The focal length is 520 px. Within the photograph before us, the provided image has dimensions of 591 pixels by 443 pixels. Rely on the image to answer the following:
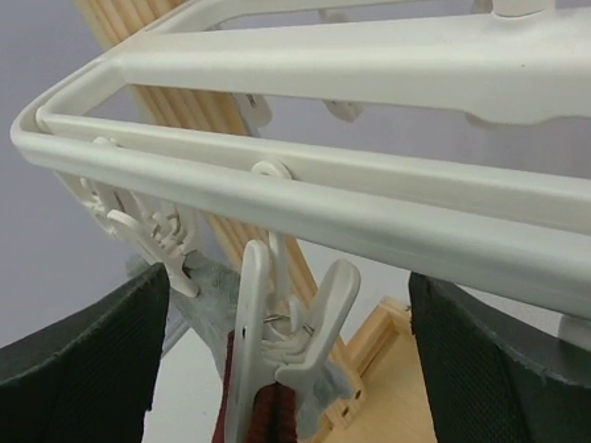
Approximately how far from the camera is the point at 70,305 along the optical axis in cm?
63.5

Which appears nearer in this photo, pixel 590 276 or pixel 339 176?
pixel 590 276

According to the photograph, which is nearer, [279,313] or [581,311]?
[581,311]

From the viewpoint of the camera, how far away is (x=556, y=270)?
0.262 ft

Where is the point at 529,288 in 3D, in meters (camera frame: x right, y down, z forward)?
(0.039, 0.011, 0.085)

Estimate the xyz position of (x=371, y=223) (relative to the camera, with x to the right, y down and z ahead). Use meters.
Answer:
(0.015, 0.000, 0.099)

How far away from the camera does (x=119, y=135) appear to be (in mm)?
164

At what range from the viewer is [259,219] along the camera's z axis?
0.405 feet

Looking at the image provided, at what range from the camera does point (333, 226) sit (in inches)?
4.18

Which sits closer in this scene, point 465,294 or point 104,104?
point 465,294

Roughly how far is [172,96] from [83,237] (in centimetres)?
42.7

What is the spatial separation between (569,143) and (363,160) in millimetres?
397

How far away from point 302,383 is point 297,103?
53.3 centimetres

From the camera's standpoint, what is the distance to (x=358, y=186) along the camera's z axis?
0.114 m

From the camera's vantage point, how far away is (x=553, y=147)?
450 millimetres

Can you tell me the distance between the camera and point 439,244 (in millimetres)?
91

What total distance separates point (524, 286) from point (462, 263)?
0.011m
